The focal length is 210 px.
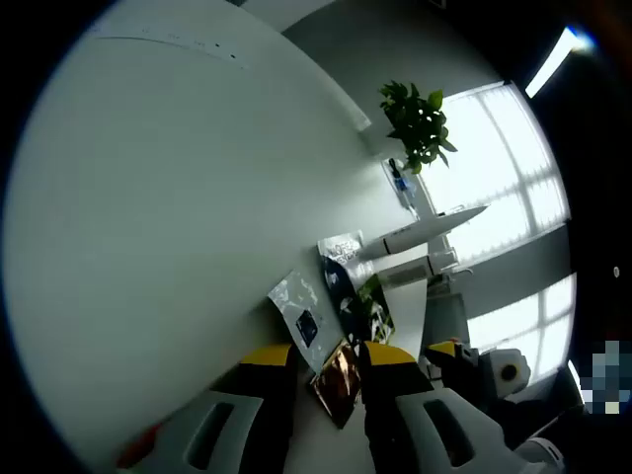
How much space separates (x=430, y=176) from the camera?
1870 millimetres

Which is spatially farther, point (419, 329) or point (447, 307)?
point (447, 307)

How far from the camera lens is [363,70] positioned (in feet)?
5.601

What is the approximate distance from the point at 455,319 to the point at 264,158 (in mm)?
1846

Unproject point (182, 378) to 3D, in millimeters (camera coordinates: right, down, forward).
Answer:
(-70, 64, 70)

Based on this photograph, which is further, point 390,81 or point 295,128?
point 390,81

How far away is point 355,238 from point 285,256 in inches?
5.04

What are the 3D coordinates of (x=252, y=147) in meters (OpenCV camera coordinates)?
(-0.069, -0.095, 0.172)

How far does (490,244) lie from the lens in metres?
1.719

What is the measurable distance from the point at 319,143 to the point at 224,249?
0.266 meters

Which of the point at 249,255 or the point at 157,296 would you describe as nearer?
the point at 157,296

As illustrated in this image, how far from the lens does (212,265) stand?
0.110 metres

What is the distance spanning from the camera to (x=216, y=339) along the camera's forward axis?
9.6 centimetres

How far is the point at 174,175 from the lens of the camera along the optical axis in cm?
10.0

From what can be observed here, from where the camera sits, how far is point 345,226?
27.9cm

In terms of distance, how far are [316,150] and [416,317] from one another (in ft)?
1.356

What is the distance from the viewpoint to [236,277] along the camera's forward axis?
0.121 m

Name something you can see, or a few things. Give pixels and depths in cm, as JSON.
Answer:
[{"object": "gold sachet", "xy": [339, 381], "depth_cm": 15.6}, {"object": "silver-white sachet", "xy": [299, 308], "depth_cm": 15.2}, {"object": "potted plant", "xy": [419, 123], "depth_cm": 58.2}, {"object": "dark sachet", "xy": [348, 281], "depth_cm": 22.0}]
